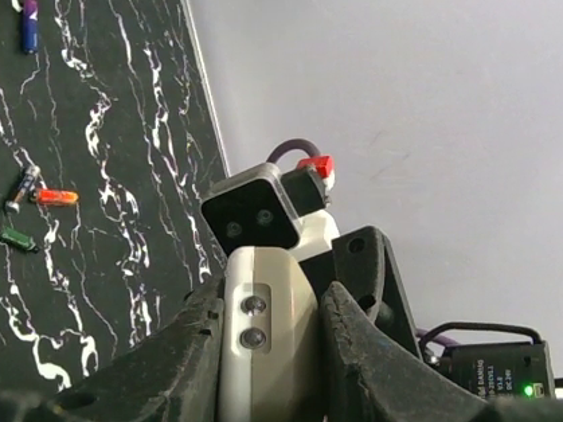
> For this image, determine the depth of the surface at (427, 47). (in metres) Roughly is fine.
0.71
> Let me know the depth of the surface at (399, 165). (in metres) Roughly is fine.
0.76
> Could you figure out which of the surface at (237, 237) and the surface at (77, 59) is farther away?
surface at (77, 59)
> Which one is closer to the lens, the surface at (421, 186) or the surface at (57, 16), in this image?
surface at (57, 16)
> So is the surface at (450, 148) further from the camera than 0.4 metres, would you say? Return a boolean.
true
